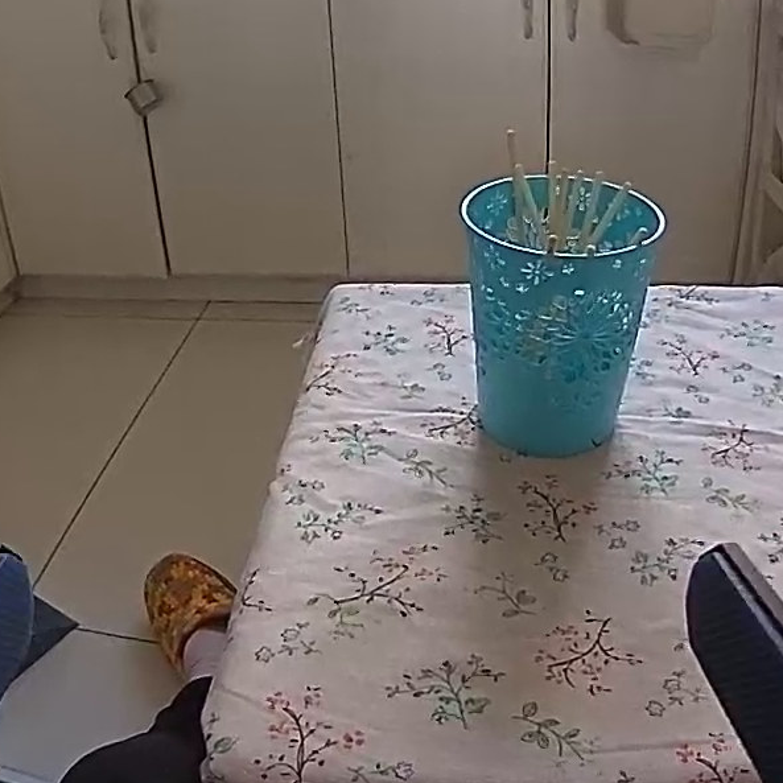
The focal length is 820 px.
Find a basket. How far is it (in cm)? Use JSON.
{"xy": [555, 326], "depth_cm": 48.1}
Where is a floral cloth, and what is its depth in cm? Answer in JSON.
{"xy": [460, 666], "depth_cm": 39.2}
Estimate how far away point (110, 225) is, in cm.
160.2
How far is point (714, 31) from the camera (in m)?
1.222
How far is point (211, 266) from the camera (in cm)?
162.4
